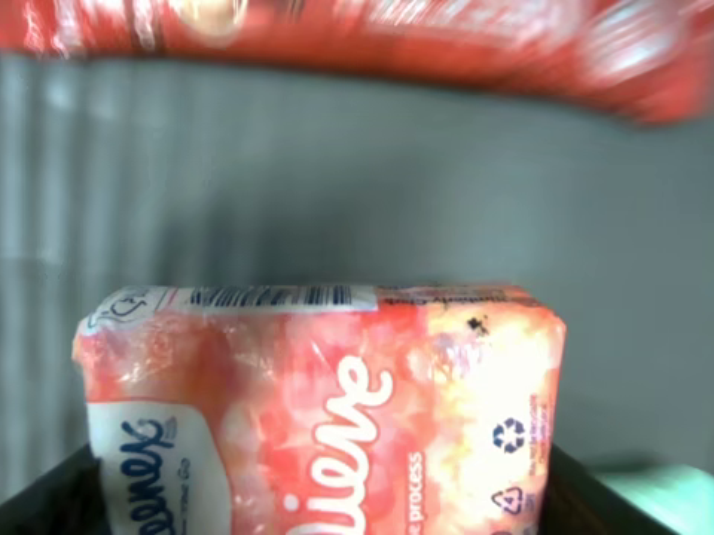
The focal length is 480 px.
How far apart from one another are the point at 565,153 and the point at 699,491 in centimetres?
9.7

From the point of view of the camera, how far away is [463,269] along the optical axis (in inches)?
4.88

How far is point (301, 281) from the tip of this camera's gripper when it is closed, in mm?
43

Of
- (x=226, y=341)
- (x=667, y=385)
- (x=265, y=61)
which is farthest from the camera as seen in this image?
(x=667, y=385)

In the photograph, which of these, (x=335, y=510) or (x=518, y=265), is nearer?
(x=335, y=510)

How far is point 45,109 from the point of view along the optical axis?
11.2 centimetres

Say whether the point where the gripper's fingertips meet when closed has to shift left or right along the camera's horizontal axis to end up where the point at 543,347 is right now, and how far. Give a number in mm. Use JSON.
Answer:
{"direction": "right", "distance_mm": 31}

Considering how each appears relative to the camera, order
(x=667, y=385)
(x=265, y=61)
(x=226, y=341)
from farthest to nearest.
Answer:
(x=667, y=385) > (x=265, y=61) > (x=226, y=341)

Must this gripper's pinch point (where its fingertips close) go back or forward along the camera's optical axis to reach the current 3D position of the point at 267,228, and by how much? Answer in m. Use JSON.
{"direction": "forward", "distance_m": 0.026}

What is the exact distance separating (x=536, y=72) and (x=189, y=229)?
0.291ft

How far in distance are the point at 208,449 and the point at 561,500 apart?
0.05 metres

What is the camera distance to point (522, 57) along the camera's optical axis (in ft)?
0.35

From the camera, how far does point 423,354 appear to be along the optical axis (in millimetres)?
61

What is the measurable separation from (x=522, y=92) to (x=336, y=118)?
1.69 inches

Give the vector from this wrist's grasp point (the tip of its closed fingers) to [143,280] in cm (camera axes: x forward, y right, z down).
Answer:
(2.8, -4.8, -3.1)

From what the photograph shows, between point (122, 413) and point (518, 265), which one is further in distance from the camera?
point (518, 265)

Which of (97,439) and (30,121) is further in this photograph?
(30,121)

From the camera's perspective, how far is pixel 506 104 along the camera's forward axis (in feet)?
0.38

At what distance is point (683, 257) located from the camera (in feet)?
0.41

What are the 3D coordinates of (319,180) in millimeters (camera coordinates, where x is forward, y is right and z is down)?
(118, -10, -21)

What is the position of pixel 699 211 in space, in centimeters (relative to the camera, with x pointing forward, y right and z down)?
(12.2, 8.3, -1.4)

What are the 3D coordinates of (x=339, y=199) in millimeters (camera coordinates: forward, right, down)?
(120, -4, -17)

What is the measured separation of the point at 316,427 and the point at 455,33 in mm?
86

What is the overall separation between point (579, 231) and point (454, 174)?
0.112 ft

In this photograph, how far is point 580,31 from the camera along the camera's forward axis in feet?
0.34

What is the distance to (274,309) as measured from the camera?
0.06m

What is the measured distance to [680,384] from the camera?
0.13 metres
